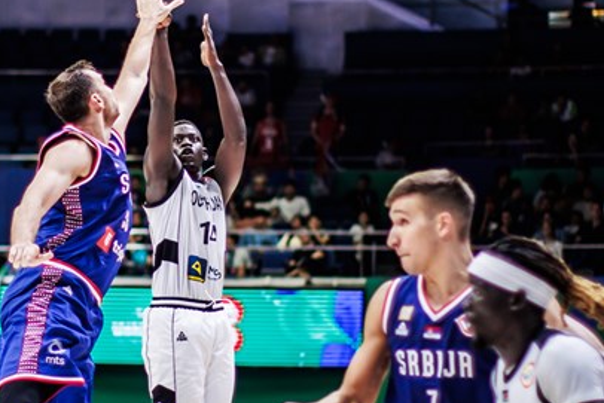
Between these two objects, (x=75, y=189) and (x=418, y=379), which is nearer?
(x=418, y=379)

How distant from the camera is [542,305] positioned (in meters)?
5.47

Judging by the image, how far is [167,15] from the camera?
8.58m

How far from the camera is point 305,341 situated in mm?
22578

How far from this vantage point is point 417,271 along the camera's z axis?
6.18 meters

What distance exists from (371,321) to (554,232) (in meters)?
16.5

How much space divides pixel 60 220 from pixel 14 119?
21515 mm

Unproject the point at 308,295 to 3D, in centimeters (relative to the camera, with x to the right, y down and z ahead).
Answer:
(9, 129, 2260)

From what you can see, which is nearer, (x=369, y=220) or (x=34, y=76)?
(x=369, y=220)

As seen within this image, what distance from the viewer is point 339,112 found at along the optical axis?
30056mm

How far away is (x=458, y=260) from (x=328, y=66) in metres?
27.3

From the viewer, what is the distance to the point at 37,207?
7.14 meters

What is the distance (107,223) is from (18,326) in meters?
0.66

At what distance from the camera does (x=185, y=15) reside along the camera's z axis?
34241 millimetres

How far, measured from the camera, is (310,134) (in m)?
29.7

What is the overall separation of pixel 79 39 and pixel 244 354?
12.0m

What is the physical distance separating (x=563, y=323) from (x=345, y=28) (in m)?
27.8

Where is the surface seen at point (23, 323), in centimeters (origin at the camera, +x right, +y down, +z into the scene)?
(-130, 57, 758)

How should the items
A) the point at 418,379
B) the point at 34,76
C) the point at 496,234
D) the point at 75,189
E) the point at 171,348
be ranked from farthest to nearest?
the point at 34,76 → the point at 496,234 → the point at 171,348 → the point at 75,189 → the point at 418,379

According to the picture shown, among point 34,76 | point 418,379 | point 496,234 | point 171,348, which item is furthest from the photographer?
point 34,76

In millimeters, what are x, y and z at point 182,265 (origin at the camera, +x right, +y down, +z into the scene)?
(-681, 363, 9323)

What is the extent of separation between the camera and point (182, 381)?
922 centimetres
